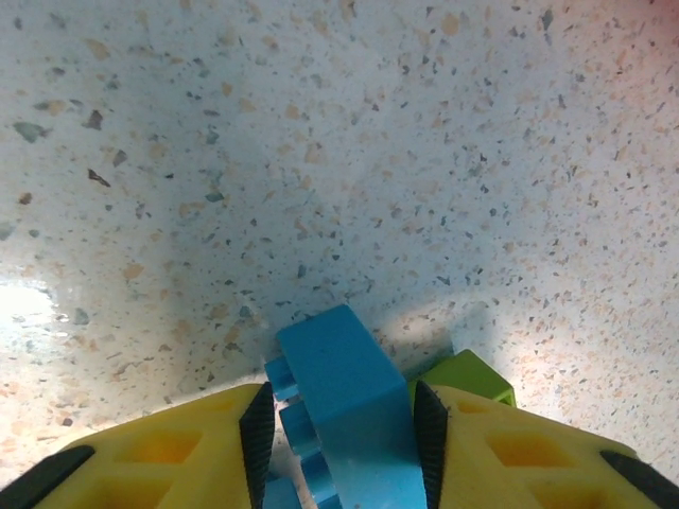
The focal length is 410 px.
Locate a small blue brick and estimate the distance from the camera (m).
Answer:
[349,408], 0.078 m

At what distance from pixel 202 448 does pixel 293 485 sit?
0.069 m

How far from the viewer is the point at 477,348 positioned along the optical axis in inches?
5.12

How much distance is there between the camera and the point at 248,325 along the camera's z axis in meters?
0.097

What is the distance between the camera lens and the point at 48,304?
79mm

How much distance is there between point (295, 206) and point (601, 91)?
0.090 meters

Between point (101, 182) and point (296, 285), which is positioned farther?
point (296, 285)

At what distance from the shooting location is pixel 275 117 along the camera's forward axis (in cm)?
8.2

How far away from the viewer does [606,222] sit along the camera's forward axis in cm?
13.1

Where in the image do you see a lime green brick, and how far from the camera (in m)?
(469, 373), 0.114 m

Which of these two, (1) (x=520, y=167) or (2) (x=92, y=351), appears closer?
(2) (x=92, y=351)

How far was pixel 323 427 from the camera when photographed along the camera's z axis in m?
0.077

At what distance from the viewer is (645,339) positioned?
0.166m

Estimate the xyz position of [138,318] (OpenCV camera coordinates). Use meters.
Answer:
(-0.042, 0.014, 0.086)

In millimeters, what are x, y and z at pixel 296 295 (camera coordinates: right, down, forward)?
(-10, 10, 99)

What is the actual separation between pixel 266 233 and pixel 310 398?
0.036 metres

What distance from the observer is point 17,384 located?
8.2cm

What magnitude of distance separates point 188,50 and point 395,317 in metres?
0.079

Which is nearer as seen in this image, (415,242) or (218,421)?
(218,421)
